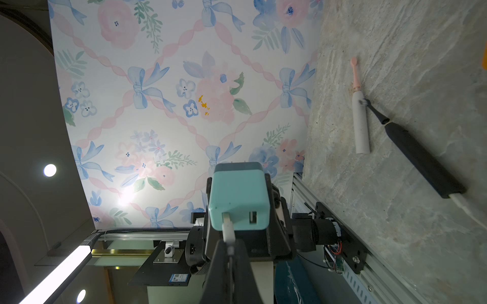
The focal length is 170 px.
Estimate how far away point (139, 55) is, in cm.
62.7
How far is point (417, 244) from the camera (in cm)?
27.9
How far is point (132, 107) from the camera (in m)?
0.66
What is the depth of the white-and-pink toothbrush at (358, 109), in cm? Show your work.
Actual span ≈ 21.7 cm
Opposite edges: (353, 56), (363, 153)
Span in the image = √((363 − 353)² + (153 − 56)²) = 98 px
Depth = focal length × actual span ÷ span in the image = 170 × 21.7 ÷ 98 = 37.6 cm
